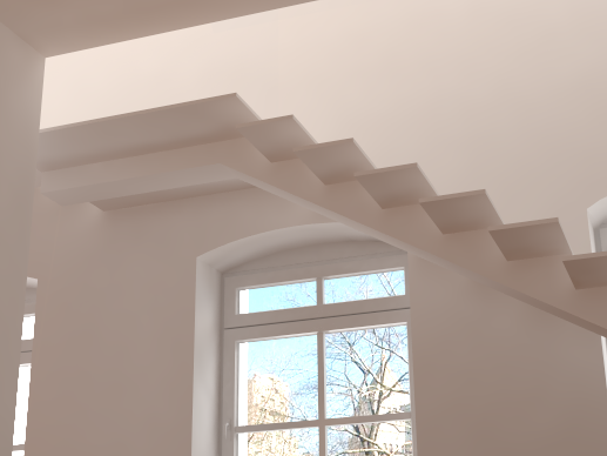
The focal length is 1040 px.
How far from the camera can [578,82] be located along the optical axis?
18.8 feet

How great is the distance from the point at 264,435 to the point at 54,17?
3.96 m

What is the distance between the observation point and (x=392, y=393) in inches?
304

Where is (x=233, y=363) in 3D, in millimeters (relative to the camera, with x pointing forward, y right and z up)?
(6304, -424, -819)

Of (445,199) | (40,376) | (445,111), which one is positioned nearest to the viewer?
(445,199)

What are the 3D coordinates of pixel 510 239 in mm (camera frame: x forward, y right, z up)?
(4551, 909, -49)

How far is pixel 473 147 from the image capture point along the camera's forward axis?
5.83 meters

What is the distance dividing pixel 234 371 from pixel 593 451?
2.22m

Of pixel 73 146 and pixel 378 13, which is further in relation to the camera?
pixel 378 13

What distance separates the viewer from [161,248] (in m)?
6.36

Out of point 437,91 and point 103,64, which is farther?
point 103,64

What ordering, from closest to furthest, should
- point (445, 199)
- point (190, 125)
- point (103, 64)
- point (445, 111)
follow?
point (445, 199)
point (190, 125)
point (445, 111)
point (103, 64)

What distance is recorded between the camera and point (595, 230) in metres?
5.78

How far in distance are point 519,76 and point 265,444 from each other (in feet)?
11.8

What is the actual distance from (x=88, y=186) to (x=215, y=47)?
139 cm

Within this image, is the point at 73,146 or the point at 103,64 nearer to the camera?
the point at 73,146

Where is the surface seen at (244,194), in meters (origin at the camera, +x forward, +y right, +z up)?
(6.27, -0.35, 0.20)

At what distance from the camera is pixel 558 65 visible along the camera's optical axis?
19.0ft

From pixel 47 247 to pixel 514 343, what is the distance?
3050mm

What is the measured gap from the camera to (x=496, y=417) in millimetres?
5299

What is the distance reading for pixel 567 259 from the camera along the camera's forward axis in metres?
4.29

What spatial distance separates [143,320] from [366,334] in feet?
7.38

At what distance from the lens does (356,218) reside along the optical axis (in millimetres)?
5200
